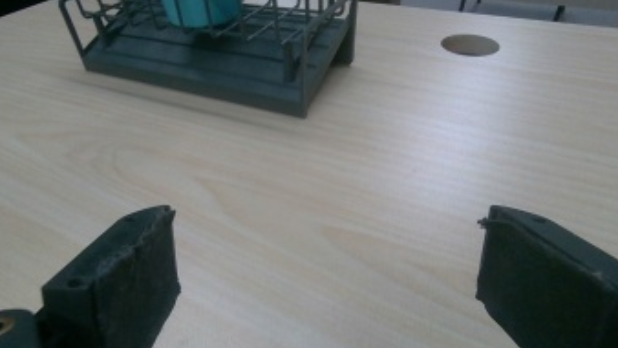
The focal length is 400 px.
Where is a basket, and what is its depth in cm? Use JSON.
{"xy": [214, 57], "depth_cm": 32.3}
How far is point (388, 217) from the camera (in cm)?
21.4
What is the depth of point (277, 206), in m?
0.23
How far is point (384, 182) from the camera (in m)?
0.23
